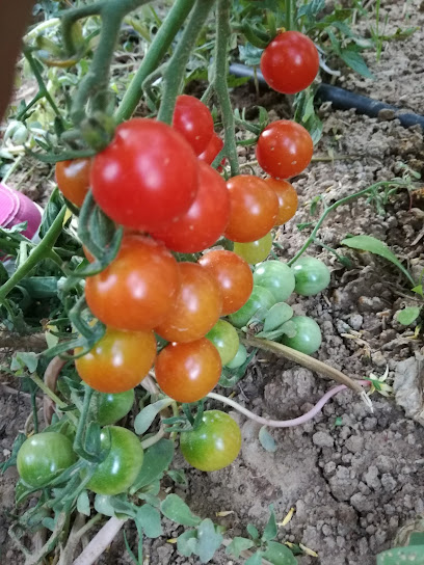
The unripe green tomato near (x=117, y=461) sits 12.3 inches from the camera.
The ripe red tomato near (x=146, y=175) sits 8.5 inches from the camera.
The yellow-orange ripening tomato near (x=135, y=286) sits 9.0 inches from the camera.
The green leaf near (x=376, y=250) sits 16.3 inches from the camera.
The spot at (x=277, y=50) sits 12.0 inches from the camera.
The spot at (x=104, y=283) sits 9.2 inches from the camera.
